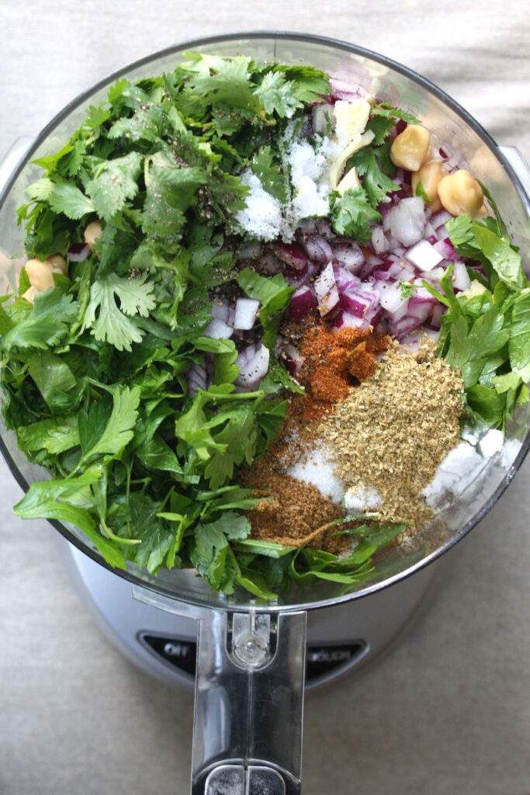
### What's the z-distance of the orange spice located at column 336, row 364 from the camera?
15 inches

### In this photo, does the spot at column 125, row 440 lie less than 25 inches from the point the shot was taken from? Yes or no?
yes

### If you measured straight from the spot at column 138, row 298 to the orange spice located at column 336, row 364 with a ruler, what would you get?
3 inches

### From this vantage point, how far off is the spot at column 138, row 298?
14 inches

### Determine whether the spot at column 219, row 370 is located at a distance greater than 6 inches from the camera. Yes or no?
yes

